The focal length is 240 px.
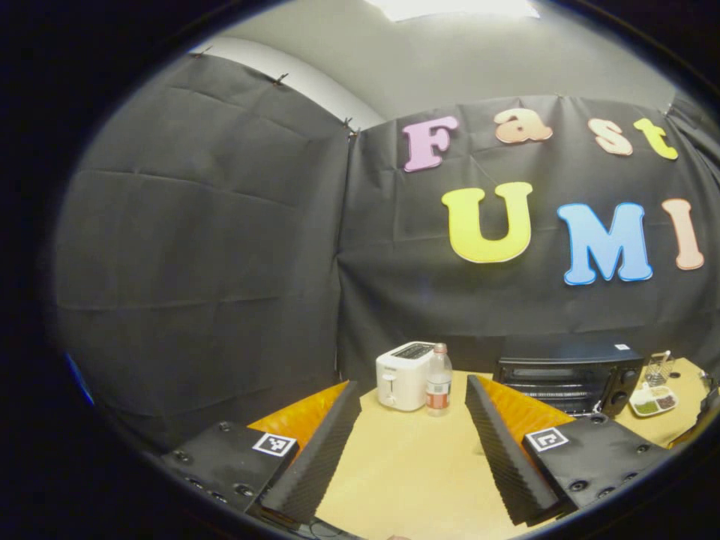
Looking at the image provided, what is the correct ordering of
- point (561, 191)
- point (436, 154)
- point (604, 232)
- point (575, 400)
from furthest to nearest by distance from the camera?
point (436, 154)
point (561, 191)
point (604, 232)
point (575, 400)

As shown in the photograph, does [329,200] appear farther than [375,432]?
Yes

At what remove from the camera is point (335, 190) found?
1.165m

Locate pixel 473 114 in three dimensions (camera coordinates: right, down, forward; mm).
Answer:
(543, -951, 910)

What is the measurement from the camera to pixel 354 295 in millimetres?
1077

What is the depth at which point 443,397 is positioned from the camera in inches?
20.08

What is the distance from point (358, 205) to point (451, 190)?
1.504 feet

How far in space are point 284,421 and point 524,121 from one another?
133.1cm

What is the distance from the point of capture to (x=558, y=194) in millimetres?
630

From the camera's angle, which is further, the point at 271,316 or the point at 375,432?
the point at 271,316

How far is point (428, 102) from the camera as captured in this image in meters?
2.027

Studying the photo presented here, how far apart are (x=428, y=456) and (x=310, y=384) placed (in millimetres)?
667

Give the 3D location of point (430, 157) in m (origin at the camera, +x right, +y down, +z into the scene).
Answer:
(0.322, -0.631, 1.024)

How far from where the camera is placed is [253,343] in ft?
2.533

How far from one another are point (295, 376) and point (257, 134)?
3.870ft

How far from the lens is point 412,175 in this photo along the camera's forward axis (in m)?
1.063

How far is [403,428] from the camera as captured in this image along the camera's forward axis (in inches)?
19.22

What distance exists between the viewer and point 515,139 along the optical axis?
29.44 inches

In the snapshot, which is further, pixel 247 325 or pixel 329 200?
pixel 329 200

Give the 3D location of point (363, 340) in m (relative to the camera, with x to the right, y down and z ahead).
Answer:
(0.007, 0.369, 1.065)

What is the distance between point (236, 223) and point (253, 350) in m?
0.516

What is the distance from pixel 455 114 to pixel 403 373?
55.23 inches

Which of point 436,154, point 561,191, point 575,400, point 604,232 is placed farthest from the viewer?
point 436,154
